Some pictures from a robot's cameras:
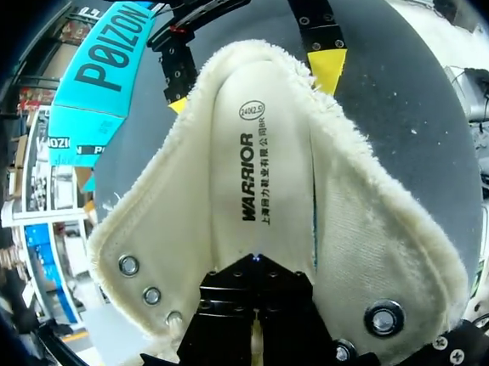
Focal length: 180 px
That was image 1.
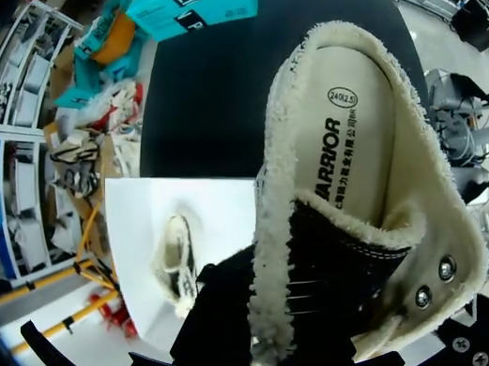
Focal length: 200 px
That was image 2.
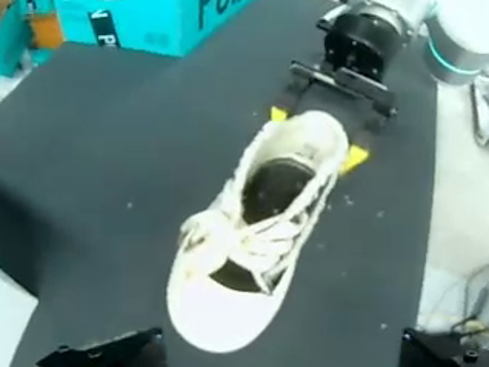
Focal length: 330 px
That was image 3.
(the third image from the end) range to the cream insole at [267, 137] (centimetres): 9.4
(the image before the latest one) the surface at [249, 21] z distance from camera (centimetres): 35.8
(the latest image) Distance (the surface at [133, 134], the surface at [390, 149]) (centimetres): 33.5
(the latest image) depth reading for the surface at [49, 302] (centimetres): 26.5
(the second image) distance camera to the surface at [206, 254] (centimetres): 39.9
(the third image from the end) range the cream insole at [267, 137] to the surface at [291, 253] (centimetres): 6.4
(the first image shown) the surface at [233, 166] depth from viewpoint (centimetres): 10.4
